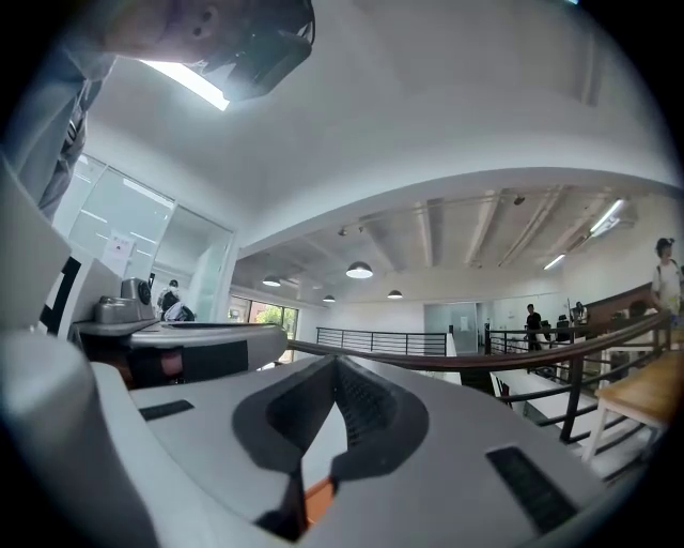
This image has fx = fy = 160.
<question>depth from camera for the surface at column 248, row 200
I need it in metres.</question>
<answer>2.42</answer>
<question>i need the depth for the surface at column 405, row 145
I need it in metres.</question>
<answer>1.24</answer>
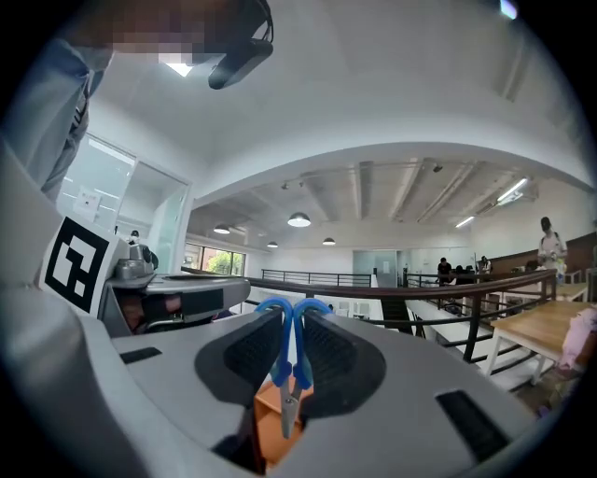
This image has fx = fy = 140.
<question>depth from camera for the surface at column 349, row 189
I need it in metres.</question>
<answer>4.29</answer>
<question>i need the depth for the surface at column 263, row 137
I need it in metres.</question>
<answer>1.71</answer>
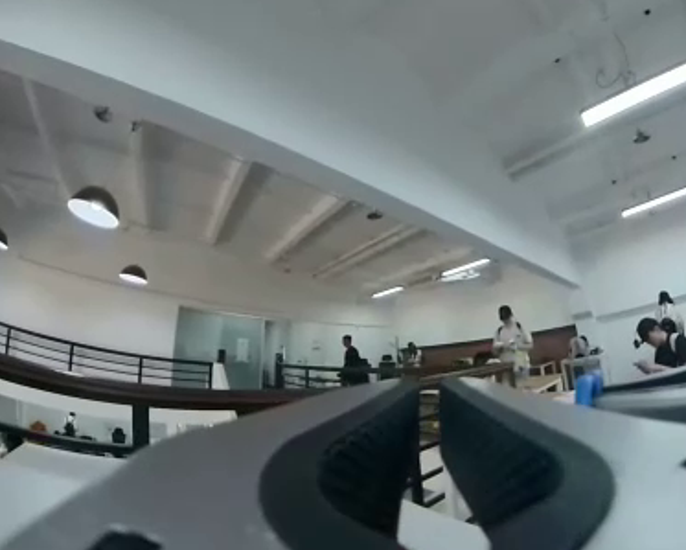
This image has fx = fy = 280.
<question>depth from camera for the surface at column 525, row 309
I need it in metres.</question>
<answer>5.03</answer>
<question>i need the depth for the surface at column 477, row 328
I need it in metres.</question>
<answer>5.62</answer>
